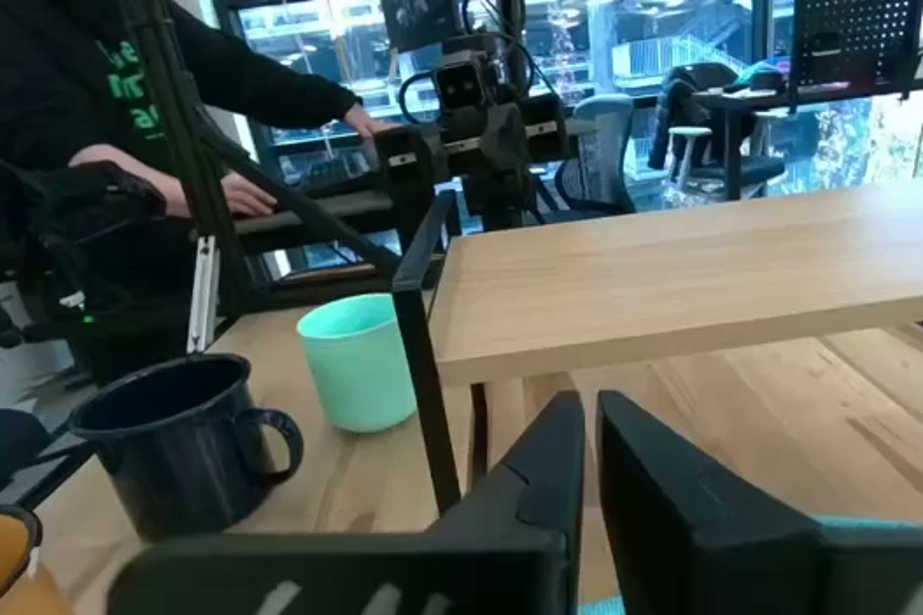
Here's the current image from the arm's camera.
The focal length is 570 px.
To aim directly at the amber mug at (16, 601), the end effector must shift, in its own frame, down.
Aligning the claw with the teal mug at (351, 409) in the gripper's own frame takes 15.5 centimeters left and 16.4 centimeters down.
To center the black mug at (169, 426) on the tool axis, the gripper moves 22.7 centimeters left and 12.0 centimeters down.
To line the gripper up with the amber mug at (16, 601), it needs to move 20.7 centimeters left.
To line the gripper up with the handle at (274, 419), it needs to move 18.2 centimeters left.
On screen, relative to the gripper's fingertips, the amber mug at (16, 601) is lower.
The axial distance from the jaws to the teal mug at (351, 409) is 28.6 centimeters.
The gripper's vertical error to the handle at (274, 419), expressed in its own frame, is 13.5 centimeters down.
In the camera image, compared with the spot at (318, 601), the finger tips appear higher.
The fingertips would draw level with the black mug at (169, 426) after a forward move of 19.0 centimeters.
